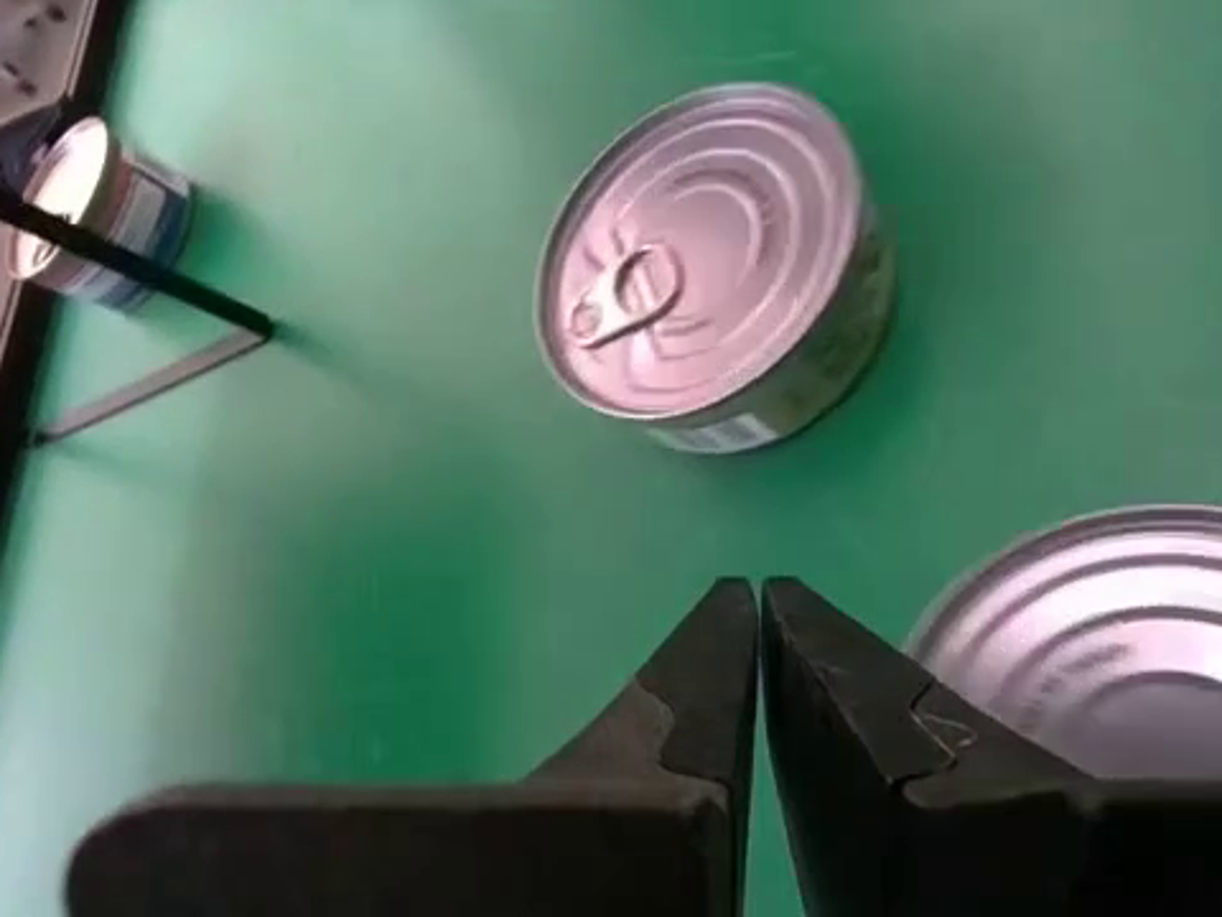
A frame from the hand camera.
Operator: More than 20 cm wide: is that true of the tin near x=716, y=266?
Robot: no
